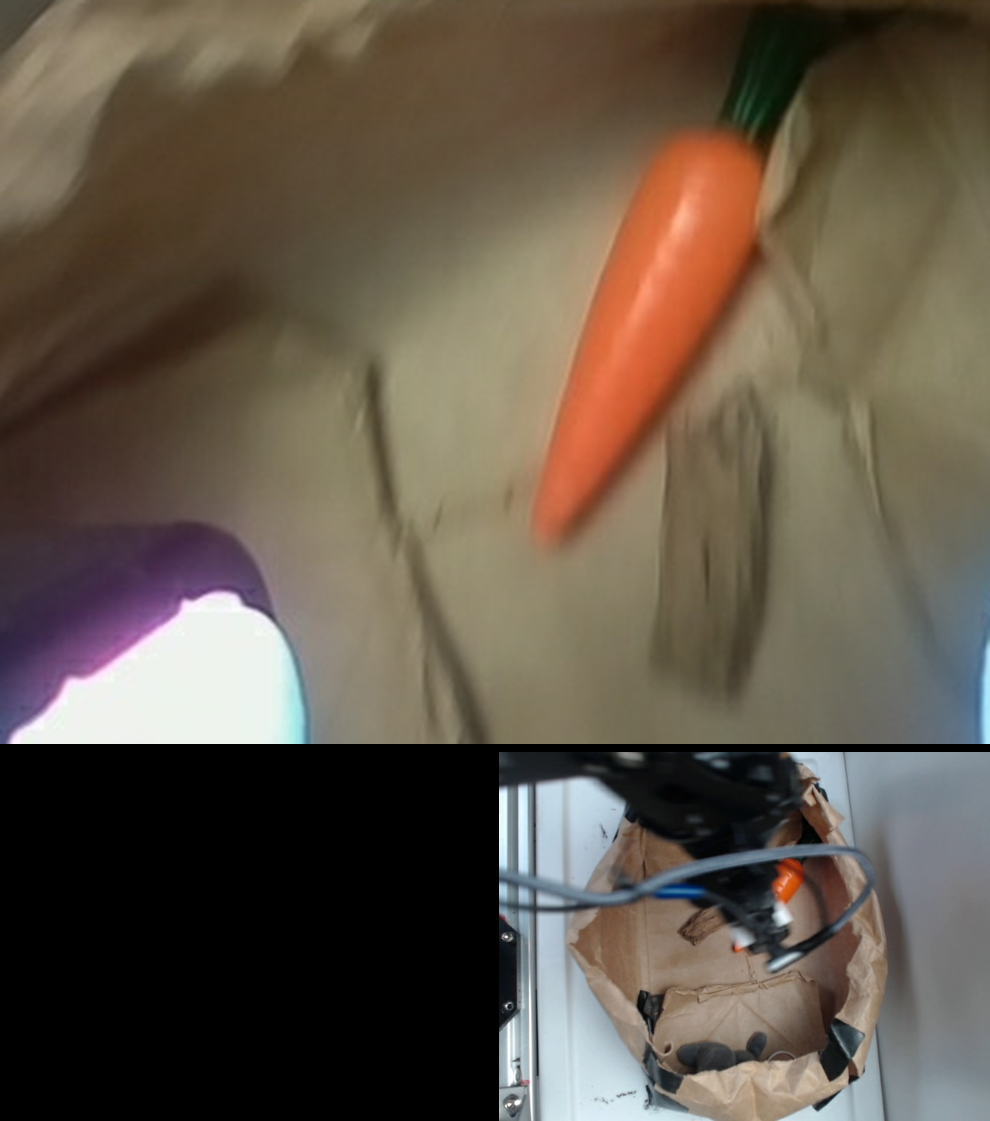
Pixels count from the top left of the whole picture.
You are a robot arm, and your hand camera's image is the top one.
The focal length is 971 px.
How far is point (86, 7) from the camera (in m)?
0.138
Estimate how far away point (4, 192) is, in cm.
13.3
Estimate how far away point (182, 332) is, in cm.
22.7
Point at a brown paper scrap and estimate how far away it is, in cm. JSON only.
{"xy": [719, 537], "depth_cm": 20.7}
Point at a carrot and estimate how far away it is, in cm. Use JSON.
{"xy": [663, 320], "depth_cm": 21.0}
